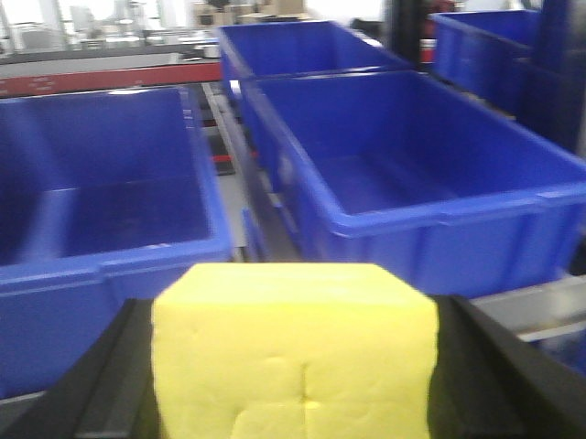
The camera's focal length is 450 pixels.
The rail at (530, 306) is at a depth of 627 mm.
The 3D distance between pixel (270, 90) and the rail at (530, 306) comes to 574 mm.
The estimated depth of pixel (548, 418) from the camera is 69 mm.
The depth at pixel (222, 230) is 465 mm.
Out of pixel (488, 136) and pixel (293, 335), the one further from the camera is pixel (488, 136).
The depth at pixel (270, 90) is 875 mm.
The distance separating pixel (530, 147) and pixel (548, 418) is roughly 642 mm.
